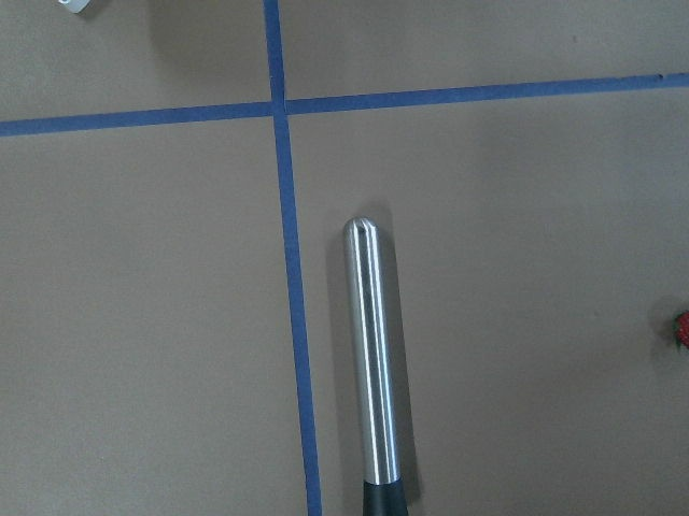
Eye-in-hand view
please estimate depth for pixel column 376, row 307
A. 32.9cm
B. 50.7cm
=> A.
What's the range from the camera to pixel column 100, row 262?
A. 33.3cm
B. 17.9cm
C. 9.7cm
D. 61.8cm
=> A.
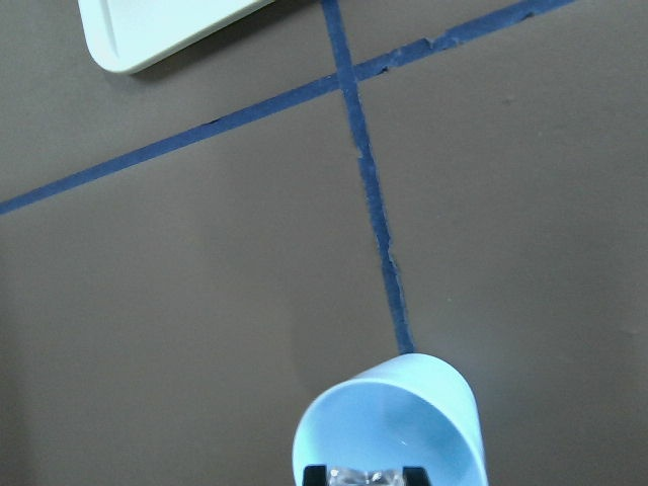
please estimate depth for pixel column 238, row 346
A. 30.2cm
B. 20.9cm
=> A.
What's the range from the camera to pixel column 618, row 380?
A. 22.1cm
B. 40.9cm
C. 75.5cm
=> A.
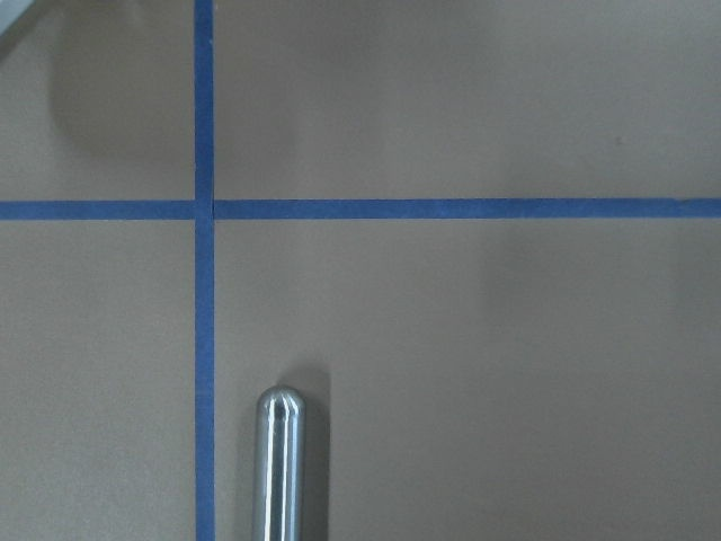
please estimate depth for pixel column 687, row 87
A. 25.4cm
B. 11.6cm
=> A.
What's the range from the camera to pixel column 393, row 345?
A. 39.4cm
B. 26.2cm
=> B.
